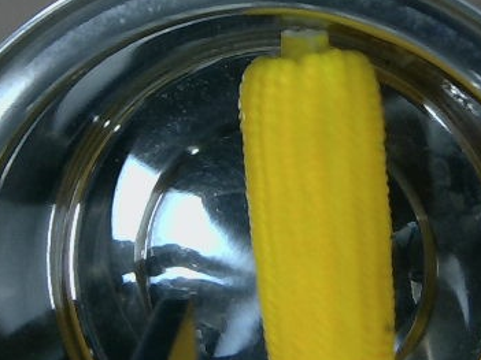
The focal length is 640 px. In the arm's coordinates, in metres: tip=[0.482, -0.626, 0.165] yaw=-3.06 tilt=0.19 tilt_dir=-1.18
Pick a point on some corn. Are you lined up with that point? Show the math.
Corn: pixel (319, 227)
Where the gripper would land: (347, 264)
Error right in the picture ≈ -0.009 m
Error up in the picture ≈ 0.014 m
Picture right, in the arm's axes = (cos(yaw), sin(yaw)) = (cos(-3.06), sin(-3.06)) = (-0.997, -0.082)
Picture up, in the arm's axes = (-sin(yaw), cos(yaw)) = (0.082, -0.997)
Move = error right × picture right + error up × picture up = -0.009 × (-0.997, -0.082) + 0.014 × (0.082, -0.997) = (0.010, -0.013) m
Goal = tip + move = (0.482, -0.626) + (0.010, -0.013) = (0.492, -0.639) m
Distance to move = √(0.010² + (-0.013)²) = 0.016 m
Lined up (within 0.02 m)? 0.016 < 0.02, so yes
